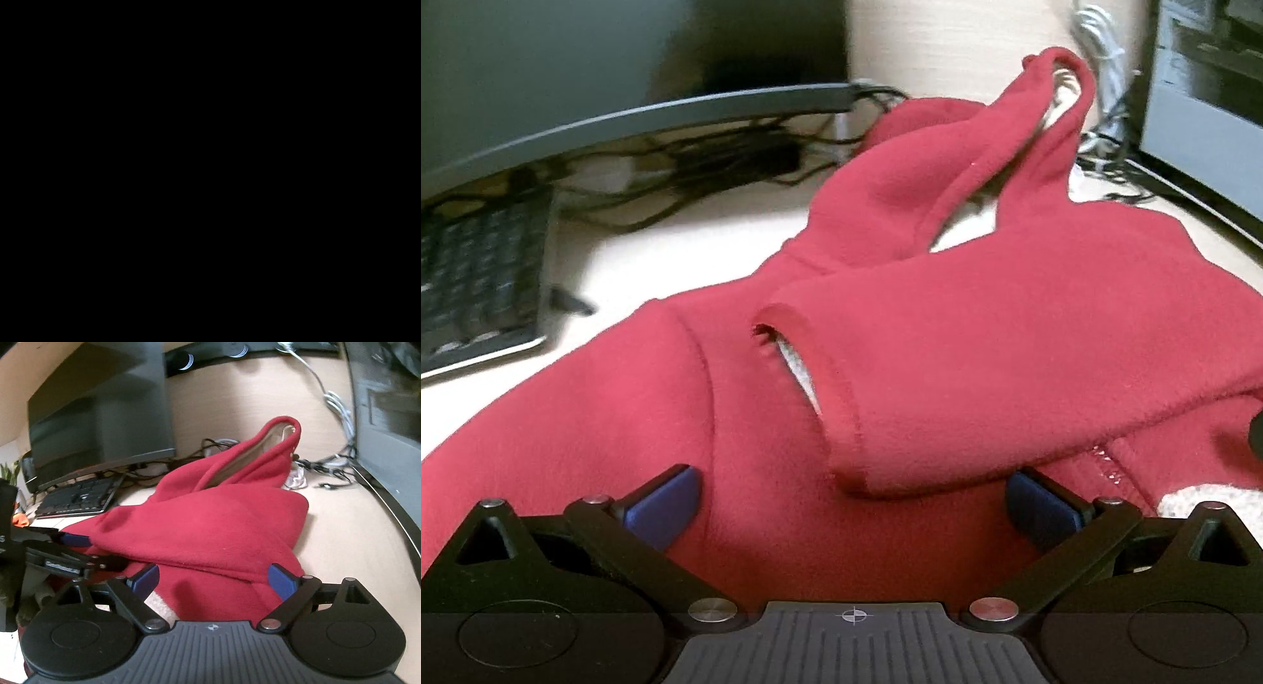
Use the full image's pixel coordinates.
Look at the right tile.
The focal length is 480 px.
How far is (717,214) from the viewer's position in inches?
13.53

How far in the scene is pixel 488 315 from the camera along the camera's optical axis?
0.200 metres

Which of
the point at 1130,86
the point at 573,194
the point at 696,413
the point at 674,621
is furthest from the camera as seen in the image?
the point at 1130,86

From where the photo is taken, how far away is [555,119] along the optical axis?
8.17 inches

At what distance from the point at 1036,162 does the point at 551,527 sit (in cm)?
24.9

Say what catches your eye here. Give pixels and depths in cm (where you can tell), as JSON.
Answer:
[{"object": "red hoodie", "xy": [609, 420], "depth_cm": 14.7}, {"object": "desk", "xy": [641, 260], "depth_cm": 29.4}, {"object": "folded-over sleeve", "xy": [1012, 350]}]

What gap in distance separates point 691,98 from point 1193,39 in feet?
1.623

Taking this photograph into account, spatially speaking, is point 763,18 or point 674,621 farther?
point 763,18

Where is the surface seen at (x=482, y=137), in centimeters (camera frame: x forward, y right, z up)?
(19.6, -21.1, 12.1)

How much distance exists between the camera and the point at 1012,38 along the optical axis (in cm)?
41.4

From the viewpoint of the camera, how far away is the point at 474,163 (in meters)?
0.202

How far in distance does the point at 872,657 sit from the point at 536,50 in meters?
0.299

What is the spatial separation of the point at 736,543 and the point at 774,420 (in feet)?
0.144

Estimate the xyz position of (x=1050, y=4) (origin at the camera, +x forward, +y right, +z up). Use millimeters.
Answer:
(389, 228, 380)

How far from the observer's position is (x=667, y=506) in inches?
4.43

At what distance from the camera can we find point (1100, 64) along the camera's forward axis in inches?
16.87

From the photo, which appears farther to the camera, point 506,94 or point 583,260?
point 583,260

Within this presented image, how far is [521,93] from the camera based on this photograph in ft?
0.633
